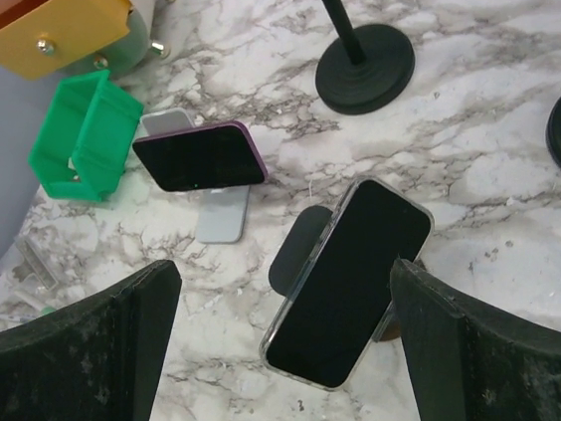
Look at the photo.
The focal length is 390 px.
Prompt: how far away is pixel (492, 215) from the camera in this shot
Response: About 0.326 meters from the camera.

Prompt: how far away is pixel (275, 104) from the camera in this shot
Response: About 0.493 meters from the camera.

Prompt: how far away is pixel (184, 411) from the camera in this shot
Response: About 0.409 meters from the camera.

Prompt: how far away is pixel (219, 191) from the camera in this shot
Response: About 0.478 meters from the camera.

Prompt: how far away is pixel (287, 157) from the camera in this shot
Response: About 0.455 meters from the camera.

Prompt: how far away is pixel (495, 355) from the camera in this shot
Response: About 0.067 meters from the camera.

